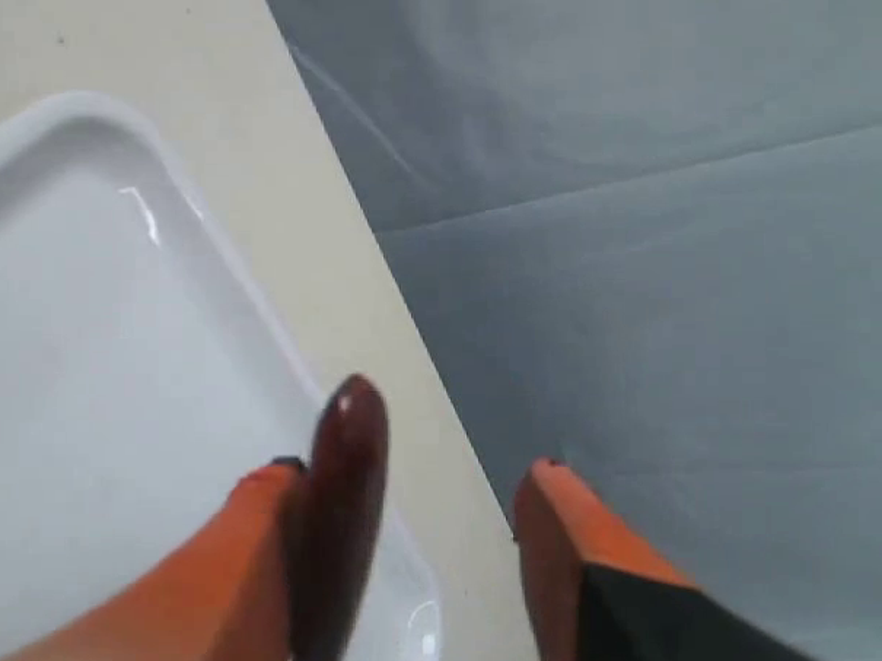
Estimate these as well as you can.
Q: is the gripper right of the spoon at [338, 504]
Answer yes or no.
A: yes
